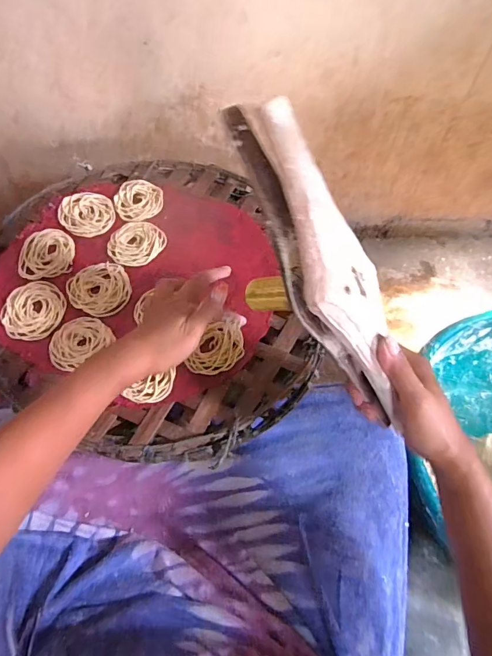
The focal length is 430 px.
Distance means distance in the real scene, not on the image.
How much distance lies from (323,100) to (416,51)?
14.2 centimetres

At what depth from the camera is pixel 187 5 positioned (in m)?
0.56

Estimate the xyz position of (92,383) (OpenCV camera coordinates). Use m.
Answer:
(-0.131, 0.048, 0.366)

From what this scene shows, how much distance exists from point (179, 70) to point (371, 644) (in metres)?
0.75

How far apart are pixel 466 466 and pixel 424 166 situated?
25.38 inches

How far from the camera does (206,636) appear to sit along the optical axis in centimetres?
41.6

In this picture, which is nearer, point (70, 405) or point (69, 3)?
point (70, 405)

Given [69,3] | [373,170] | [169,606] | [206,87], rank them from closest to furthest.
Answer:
[169,606]
[69,3]
[206,87]
[373,170]

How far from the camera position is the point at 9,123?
2.171 ft

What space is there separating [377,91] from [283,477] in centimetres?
59.8

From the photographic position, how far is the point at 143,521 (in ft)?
1.69

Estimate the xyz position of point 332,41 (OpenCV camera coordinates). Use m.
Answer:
(0.122, -0.402, 0.613)

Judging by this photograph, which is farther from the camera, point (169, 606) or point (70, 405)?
point (169, 606)

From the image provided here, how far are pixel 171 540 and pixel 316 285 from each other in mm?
373

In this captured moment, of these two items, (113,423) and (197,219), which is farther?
(197,219)

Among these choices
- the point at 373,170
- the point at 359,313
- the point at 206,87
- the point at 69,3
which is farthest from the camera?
the point at 373,170

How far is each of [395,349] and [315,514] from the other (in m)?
0.25

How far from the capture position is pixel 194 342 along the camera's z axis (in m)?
0.41

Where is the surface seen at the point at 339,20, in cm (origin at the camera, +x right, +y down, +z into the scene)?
(12.6, -41.7, 59.2)

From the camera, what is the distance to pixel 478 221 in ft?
3.16

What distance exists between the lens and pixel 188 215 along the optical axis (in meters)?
0.59

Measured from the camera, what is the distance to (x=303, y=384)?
0.49 m

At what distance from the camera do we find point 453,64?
2.173 feet
